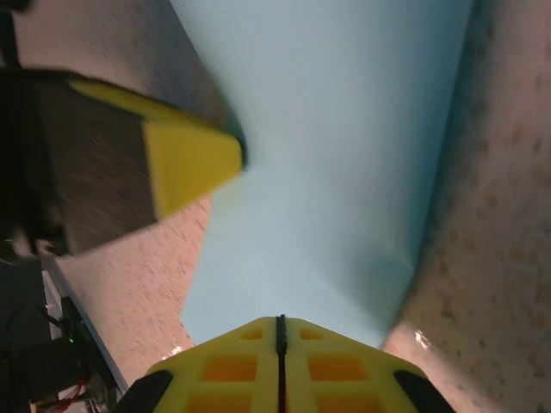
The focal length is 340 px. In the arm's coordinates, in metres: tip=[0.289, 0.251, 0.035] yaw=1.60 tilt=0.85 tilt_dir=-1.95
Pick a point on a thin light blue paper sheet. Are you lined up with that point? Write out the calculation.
Thin light blue paper sheet: at (337, 88)
Going straight down, the gripper lands at: (341, 304)
Error right in the image: about -0.001 m
Error up in the image: about 0.069 m
Image right, in the arm's axes = (cos(yaw), sin(yaw)) = (cos(1.60), sin(1.60)) = (-0.029, 1.000)
Image up, in the arm's axes = (-sin(yaw), cos(yaw)) = (-1.000, -0.029)
Move = error right * image right + error up * image up = -0.001 * (-0.029, 1.000) + 0.069 * (-1.000, -0.029) = (-0.069, -0.003) m
Target = tip + move = (0.289, 0.251) + (-0.069, -0.003) = (0.220, 0.248) m
Length of the move = sqrt((-0.069)^2 + (-0.003)^2) = 0.069 m
Lined up (within 0.02 m)? 0.069 >= 0.02, so no
